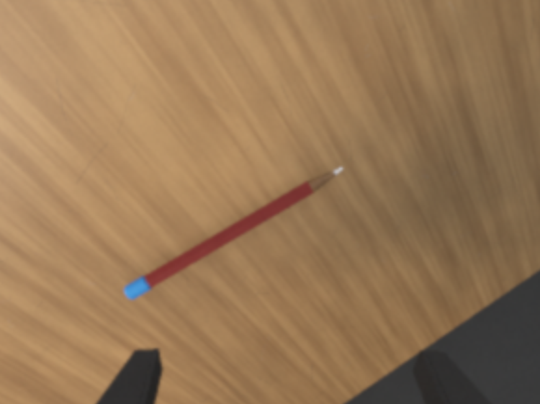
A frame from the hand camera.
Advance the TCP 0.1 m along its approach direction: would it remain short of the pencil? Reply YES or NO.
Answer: NO
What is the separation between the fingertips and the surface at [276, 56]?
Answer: 0.116 m
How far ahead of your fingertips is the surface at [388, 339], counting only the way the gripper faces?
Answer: 0.101 m
